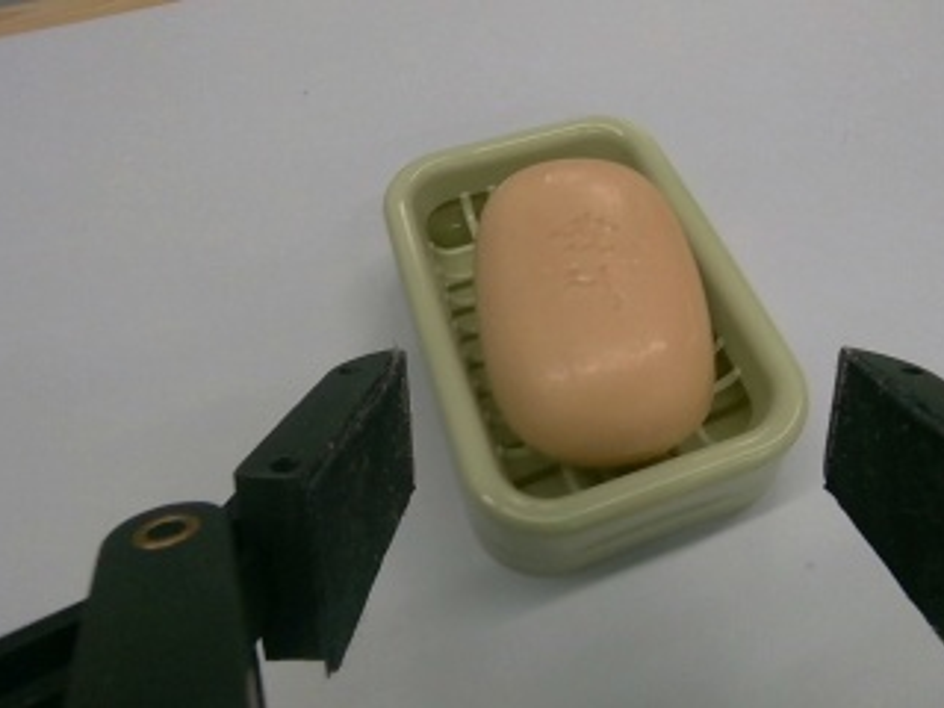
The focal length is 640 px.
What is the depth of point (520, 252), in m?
0.160
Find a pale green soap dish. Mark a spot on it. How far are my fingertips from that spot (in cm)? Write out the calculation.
Where the fingertips would meet: pixel (606, 396), depth ≈ 11.4 cm
Pale green soap dish: pixel (559, 517), depth ≈ 13.8 cm
Forward = object depth - fingertip depth = 13.8 - 11.4 = 2.4 cm
Right of the fingertips ≈ -0.8 cm
Down from the fingertips ≈ 2.8 cm
Distance = sqrt(forward^2 + right^2 + down^2) = sqrt(2.4^2 + (-0.8)^2 + 2.8^2) = 3.8 cm
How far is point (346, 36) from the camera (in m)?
0.280
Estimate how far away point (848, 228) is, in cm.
21.9
